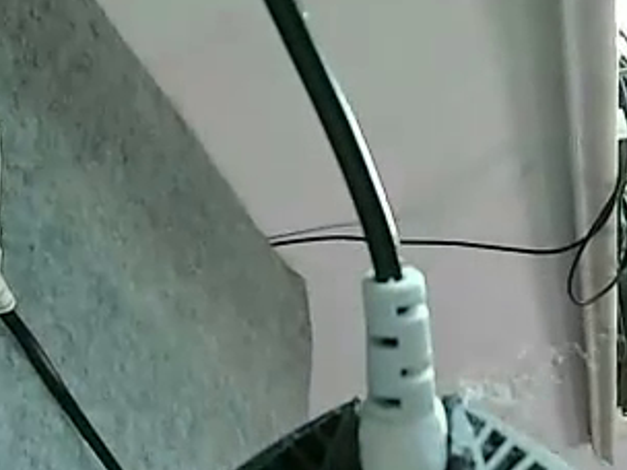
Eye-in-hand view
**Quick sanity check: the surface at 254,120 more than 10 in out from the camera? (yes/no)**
yes

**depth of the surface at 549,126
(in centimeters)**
65 cm

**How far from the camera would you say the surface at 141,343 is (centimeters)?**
48 cm

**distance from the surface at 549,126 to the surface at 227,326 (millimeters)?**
263 mm

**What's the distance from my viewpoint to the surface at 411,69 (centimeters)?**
59 cm

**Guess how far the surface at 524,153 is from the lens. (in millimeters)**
673 mm

